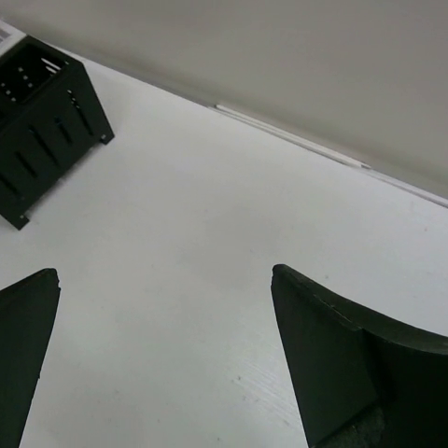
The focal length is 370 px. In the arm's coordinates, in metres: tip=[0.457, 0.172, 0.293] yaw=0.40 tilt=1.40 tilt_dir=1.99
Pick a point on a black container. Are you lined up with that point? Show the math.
Black container: at (27, 119)
Where the gripper would land if lowered straight down: (205, 374)
Offset right in the image ≈ -0.174 m
Offset up in the image ≈ 0.248 m
Image right, in the arm's axes = (cos(yaw), sin(yaw)) = (cos(0.40), sin(0.40)) = (0.921, 0.389)
Image up, in the arm's axes = (-sin(yaw), cos(yaw)) = (-0.389, 0.921)
Move = offset right × image right + offset up × image up = -0.174 × (0.921, 0.389) + 0.248 × (-0.389, 0.921) = (-0.257, 0.161) m
New position = tip + move = (0.457, 0.172) + (-0.257, 0.161) = (0.200, 0.333) m
Distance to move = √((-0.257)² + 0.161²) = 0.303 m
Lined up (within 0.02 m)? 0.303 ≥ 0.02, so no
